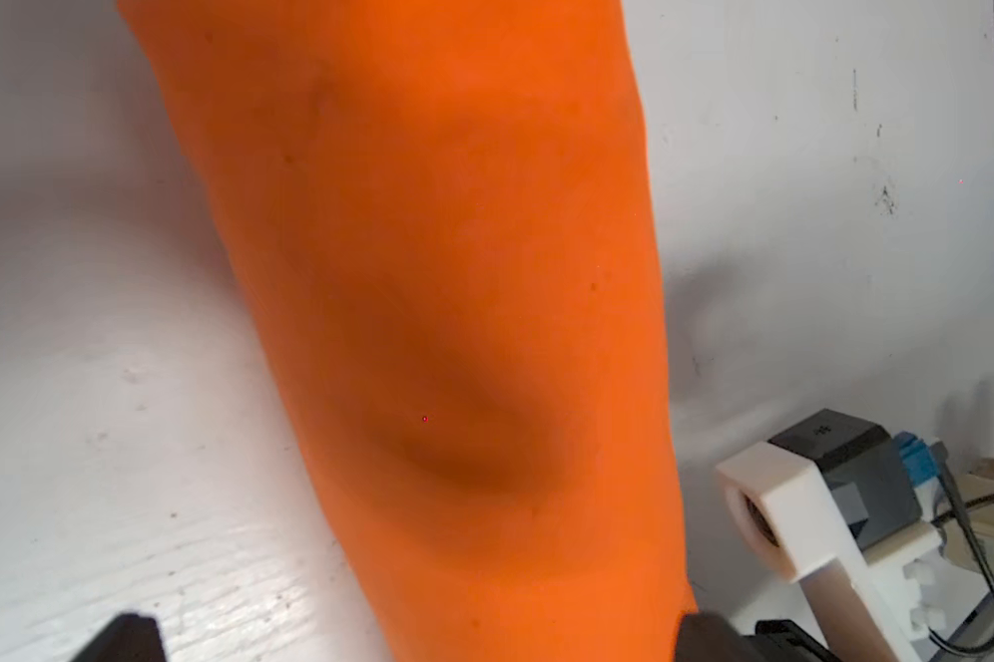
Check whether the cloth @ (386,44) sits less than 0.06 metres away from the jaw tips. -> no
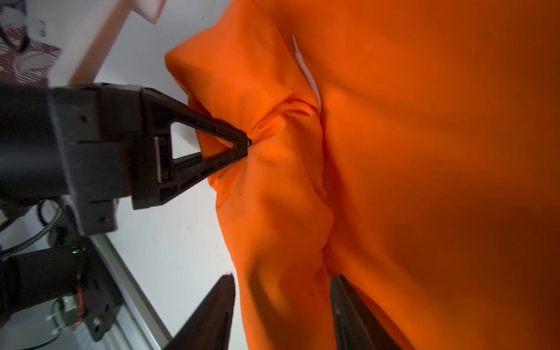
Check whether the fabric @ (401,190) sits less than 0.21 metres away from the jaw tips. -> yes
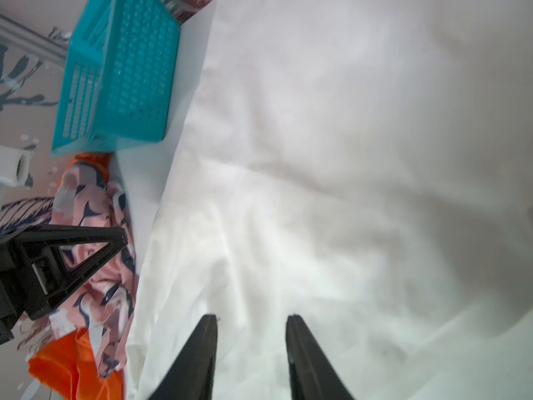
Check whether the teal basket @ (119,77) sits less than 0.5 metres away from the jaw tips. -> yes
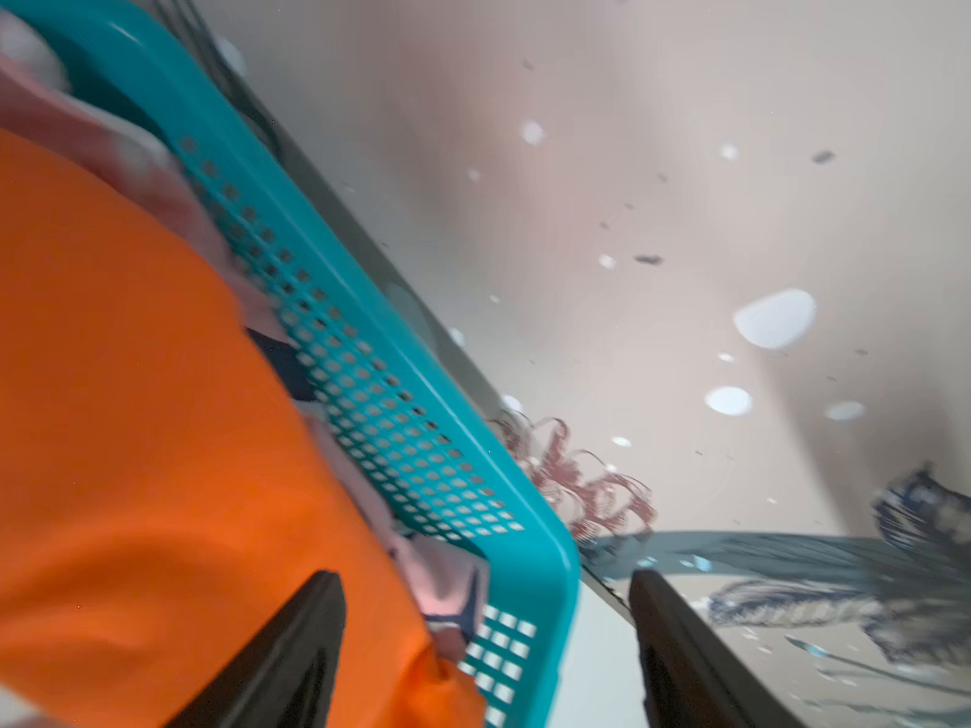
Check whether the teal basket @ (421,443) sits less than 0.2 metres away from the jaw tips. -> yes
